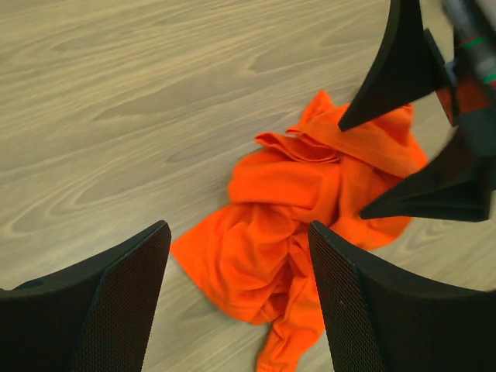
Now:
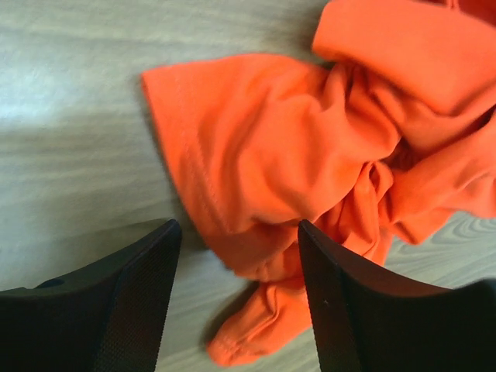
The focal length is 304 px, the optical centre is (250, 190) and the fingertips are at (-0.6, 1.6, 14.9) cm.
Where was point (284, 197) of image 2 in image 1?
[248, 274]
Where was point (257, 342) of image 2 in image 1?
[279, 360]
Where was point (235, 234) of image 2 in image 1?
[233, 302]
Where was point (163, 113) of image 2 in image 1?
[183, 259]
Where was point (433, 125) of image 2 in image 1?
[305, 213]
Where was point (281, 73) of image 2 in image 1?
[226, 217]
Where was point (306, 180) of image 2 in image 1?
[252, 263]
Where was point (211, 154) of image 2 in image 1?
[209, 268]
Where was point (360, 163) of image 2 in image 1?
[279, 242]
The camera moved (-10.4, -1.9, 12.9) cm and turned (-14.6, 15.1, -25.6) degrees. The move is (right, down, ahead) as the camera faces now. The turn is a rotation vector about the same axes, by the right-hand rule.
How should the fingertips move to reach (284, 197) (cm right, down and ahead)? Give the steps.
Match in image 1: (248, 274)
Lens distortion: small
Without the rotation = (248, 274) rotated by (14.6, -15.1, 25.6) degrees = (149, 171)
Parallax in x = 149 - 284 = -135 px
Pixels from centre = 149 - 250 = -101 px
Depth = (focal length * move right - pixels from centre * move ahead) / parallax = (304 * (-10.4) - (-101) * 12.9) / (-135) = (-3161.6 - (-1302.9)) / (-135) = -1858.7 / (-135) = 13.8 cm
Right of the camera = (x - centre x) * depth / focal length = (284 - 250) * 13.8 / 304 = 1.5 cm
Down from the camera = (y - centre y) * depth / focal length = (197 - 190) * 13.8 / 304 = 0.3 cm
From the fingertips = (right, down, depth) - fingertips = (1.5, 0.3, 13.8) - (-0.6, 1.6, 14.9) = (2.1, -1.3, -1.1) cm
Between the fingers? maybe
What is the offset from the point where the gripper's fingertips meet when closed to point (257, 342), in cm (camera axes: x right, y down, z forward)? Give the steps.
Match in image 1: (279, 360)
Lens distortion: small
Without the rotation = (279, 360) rotated by (14.6, -15.1, 25.6) degrees = (146, 255)
Parallax in x = 146 - 257 = -111 px
Pixels from centre = 146 - 250 = -104 px
Depth = (focal length * move right - pixels from centre * move ahead) / parallax = (304 * (-10.4) - (-104) * 12.9) / (-111) = (-3161.6 - (-1341.6)) / (-111) = -1820 / (-111) = 16.4 cm
Right of the camera = (x - centre x) * depth / focal length = (257 - 250) * 16.4 / 304 = 0.4 cm
Down from the camera = (y - centre y) * depth / focal length = (342 - 190) * 16.4 / 304 = 8.2 cm
From the fingertips = (right, down, depth) - fingertips = (0.4, 8.2, 16.4) - (-0.6, 1.6, 14.9) = (1.0, 6.6, 1.5) cm
Between the fingers? no
